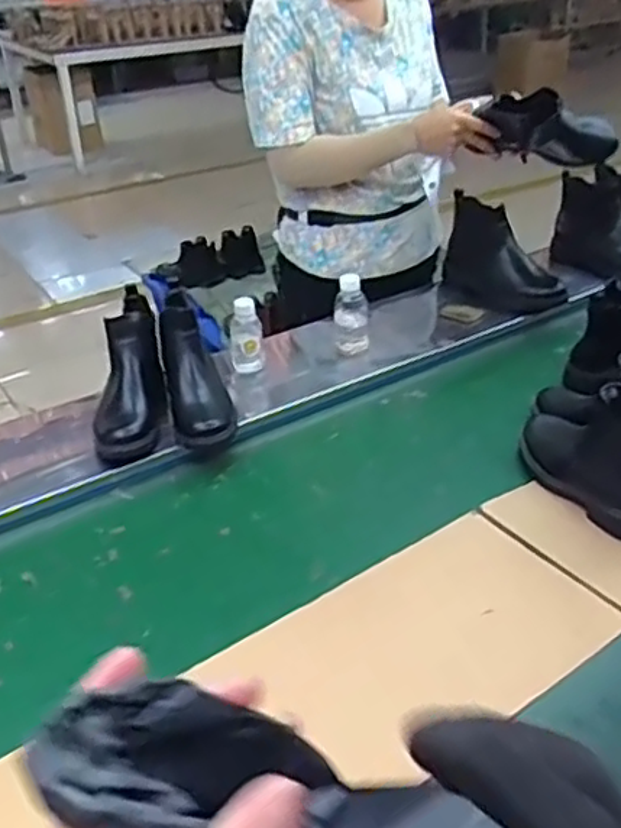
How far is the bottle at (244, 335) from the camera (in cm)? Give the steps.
Opposite edges: (244, 296), (247, 374)
Actual span ≈ 12.6 cm
Span in the image = √((247 − 244)² + (374 − 296)²) = 78 px
Focal length ≈ 820 px
Depth = focal length × actual span / span in the image = 820 × 12.6 / 78 = 132.5 cm
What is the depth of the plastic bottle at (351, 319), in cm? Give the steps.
Opposite edges: (350, 272), (352, 356)
Actual span ≈ 13.8 cm
Span in the image = √((352 − 350)² + (356 − 272)²) = 84 px
Depth = focal length × actual span / span in the image = 820 × 13.8 / 84 = 134.7 cm
